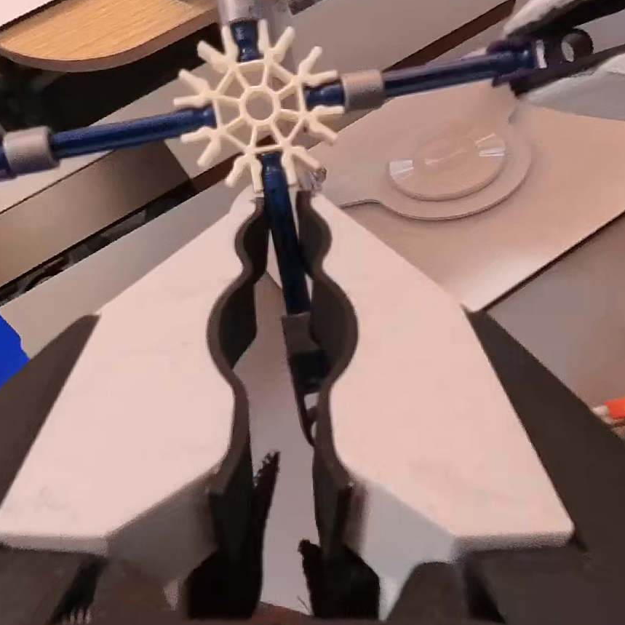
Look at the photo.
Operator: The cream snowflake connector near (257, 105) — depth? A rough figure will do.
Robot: I'd say 13 cm.
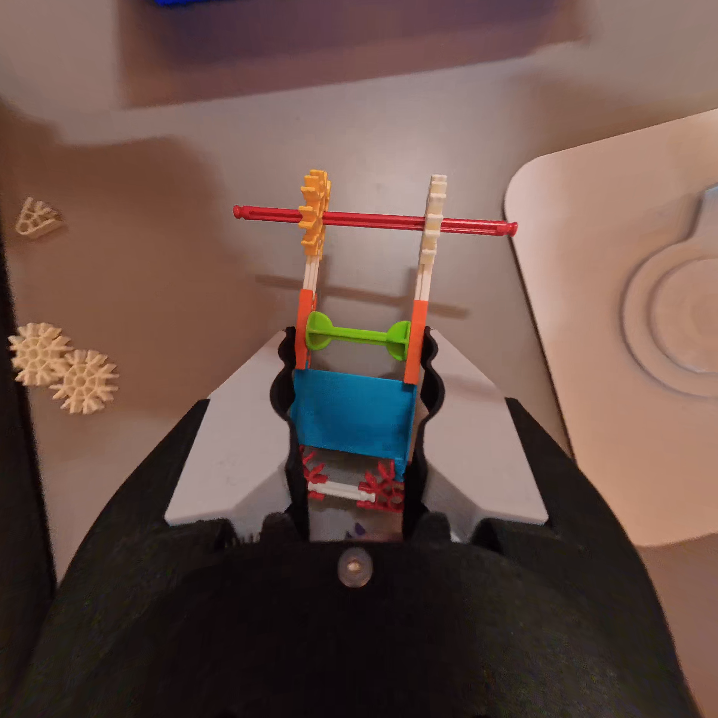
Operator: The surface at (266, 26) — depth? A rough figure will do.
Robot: I'd say 19 cm.
